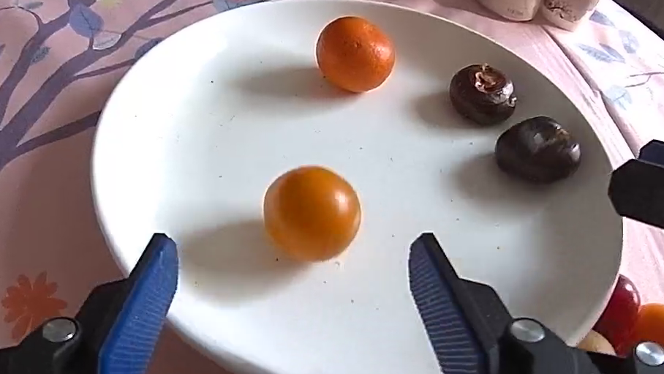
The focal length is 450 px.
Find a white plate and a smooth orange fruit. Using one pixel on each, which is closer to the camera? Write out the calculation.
White plate: pixel (227, 106), depth ≈ 24.5 cm
Smooth orange fruit: pixel (308, 208), depth ≈ 15.8 cm
Compare the depths: 15.8 < 24.5
Closer: smooth orange fruit
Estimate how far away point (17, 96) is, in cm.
24.9
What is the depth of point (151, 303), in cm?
9.2
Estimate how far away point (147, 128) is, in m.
0.21
